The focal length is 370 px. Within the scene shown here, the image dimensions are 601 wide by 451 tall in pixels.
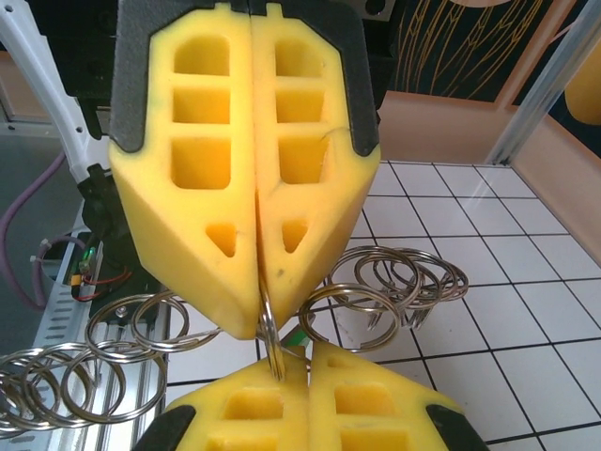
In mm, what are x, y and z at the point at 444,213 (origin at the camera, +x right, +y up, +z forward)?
(258, 28, 661)

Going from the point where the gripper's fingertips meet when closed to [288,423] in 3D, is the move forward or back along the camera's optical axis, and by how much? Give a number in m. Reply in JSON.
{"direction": "back", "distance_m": 0.034}

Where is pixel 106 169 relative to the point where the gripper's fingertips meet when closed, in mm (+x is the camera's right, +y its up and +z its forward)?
(-193, 93, 270)

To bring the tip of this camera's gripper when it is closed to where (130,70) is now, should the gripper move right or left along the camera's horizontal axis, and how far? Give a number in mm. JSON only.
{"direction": "left", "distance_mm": 34}

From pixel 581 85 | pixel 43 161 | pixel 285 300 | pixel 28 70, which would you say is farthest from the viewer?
pixel 581 85

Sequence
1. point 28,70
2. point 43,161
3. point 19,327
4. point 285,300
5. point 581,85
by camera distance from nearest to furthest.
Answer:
1. point 285,300
2. point 28,70
3. point 19,327
4. point 43,161
5. point 581,85

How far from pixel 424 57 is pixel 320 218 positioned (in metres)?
0.729

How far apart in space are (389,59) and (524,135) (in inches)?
34.02

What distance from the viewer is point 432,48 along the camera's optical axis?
0.673 m

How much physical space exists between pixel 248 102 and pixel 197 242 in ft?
0.096

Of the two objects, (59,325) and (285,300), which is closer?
(285,300)

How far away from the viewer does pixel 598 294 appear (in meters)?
0.587

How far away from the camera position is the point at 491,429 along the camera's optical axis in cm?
40.7

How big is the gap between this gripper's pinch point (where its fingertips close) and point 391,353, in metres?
0.393

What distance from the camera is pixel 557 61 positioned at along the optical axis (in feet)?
2.355

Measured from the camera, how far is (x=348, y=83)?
0.256 feet

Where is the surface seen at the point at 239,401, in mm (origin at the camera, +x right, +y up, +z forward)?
(-12, -33, 71)

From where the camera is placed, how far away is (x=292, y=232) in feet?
0.223

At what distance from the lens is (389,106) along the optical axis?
743 mm

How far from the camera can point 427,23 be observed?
2.099 feet

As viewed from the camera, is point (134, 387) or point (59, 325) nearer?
point (134, 387)

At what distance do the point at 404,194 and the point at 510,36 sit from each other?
35.5cm

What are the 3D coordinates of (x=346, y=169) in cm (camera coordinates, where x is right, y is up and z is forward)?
(0.9, 1.2, 7.2)

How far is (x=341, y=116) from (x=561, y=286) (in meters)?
0.663

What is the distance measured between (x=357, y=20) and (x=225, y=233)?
59 millimetres

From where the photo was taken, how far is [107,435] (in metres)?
0.341
